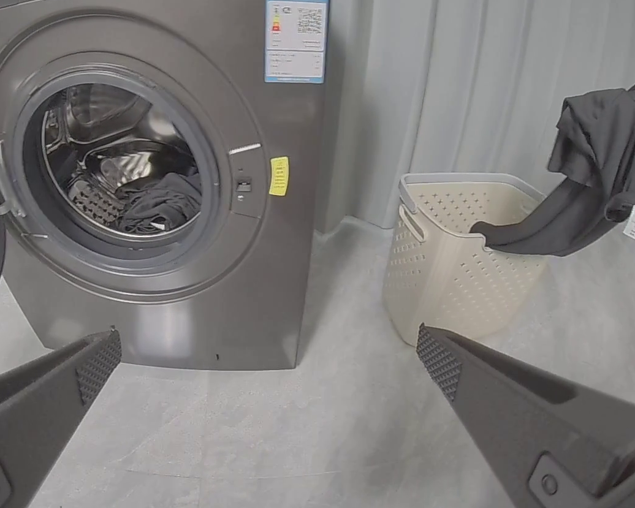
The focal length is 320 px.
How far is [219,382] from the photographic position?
66.6cm

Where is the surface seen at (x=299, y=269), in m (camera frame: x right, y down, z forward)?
(-0.028, 0.024, 0.503)

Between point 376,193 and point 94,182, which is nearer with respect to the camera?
point 94,182

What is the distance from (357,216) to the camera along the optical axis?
119.1cm

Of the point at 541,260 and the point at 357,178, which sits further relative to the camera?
the point at 357,178

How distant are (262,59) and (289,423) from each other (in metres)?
0.641

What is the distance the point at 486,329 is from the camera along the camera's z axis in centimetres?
80.7

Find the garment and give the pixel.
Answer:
[618, 165]

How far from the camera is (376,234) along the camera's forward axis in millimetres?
1166

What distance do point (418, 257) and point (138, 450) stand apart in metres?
0.667

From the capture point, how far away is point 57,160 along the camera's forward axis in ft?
1.674

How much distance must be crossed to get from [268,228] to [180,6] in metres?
0.306

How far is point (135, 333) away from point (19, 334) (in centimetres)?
40.3

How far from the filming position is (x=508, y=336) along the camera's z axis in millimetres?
832

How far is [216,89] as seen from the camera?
316 millimetres

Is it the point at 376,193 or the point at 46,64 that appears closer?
the point at 46,64

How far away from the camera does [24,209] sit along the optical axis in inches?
14.63

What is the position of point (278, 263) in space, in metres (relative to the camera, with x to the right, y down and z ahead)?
(-0.059, 0.015, 0.489)
